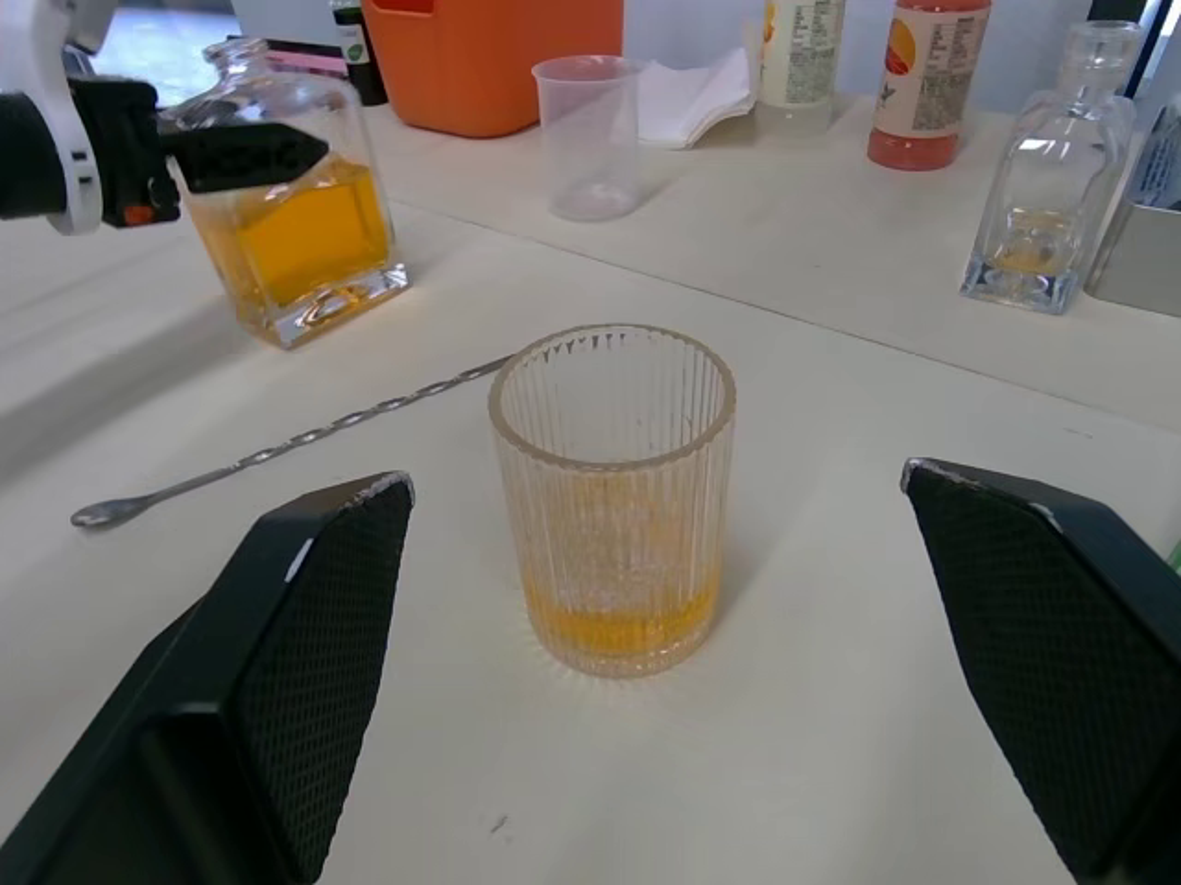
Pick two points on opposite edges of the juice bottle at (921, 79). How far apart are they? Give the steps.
True span ~ 5.8 cm
Edge pixels: (886, 71), (968, 91)
Apparent span = sqrt((968 - 886)**2 + (91 - 71)**2) = 84 px
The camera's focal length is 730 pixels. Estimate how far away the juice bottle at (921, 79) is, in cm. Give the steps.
Distance = focal length * true span / apparent span = 730 * 5.8 / 84 = 50.4 cm
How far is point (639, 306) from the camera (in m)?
0.403
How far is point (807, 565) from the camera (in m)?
0.260
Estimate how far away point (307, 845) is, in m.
0.068
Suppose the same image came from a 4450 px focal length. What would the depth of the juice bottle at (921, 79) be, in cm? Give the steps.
Distance = focal length * true span / apparent span = 4450 * 5.8 / 84 = 307.3 cm
